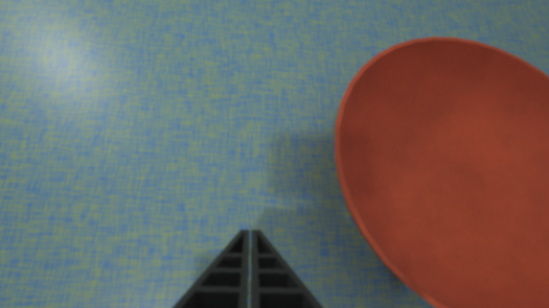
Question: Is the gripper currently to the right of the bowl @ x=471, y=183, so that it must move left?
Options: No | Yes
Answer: No

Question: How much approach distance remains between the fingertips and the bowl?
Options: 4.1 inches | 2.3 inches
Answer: 4.1 inches

